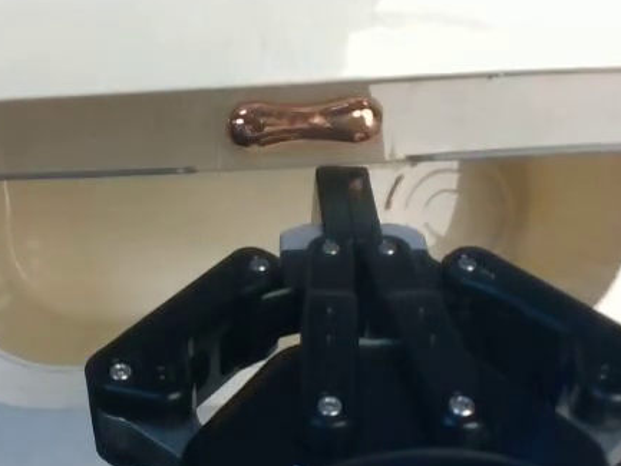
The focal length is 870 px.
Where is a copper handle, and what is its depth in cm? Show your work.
Position in the image: (304, 122)
Edges: (227, 124), (382, 118)
Size in pixels = sqrt((382 - 227)^2 + (124 - 118)^2) = 155 px
Real size ≈ 4.5 cm
Depth = focal length * real size / size in pixels = 870 * 4.5 / 155 = 25.3 cm
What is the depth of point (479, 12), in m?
0.24
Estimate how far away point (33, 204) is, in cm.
52.6
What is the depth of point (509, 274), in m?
0.18
